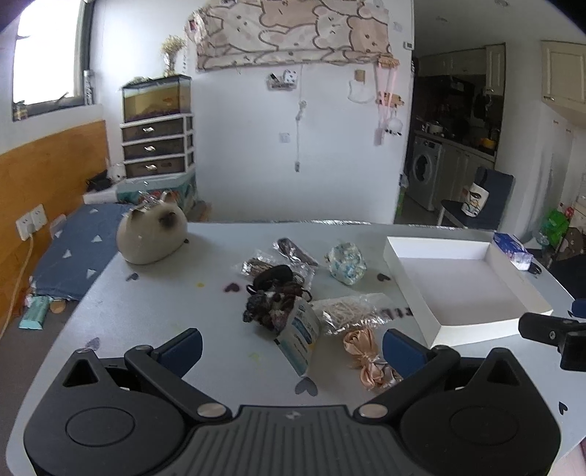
[INFO] the spot at pixel x=336, y=281 depth from viewpoint: 0.520 m
[INFO] excess range of the spot at pixel x=491, y=229 relative to the spot at pixel x=187, y=410: 1.659 m
[INFO] Distance (the spot at pixel x=343, y=348, the spot at pixel x=336, y=281): 0.166 m
[INFO] sensor-to-spot at pixel x=324, y=312 distance: 0.412 m
[INFO] the spot at pixel x=147, y=188 or the spot at pixel x=376, y=179 farther away: the spot at pixel x=376, y=179
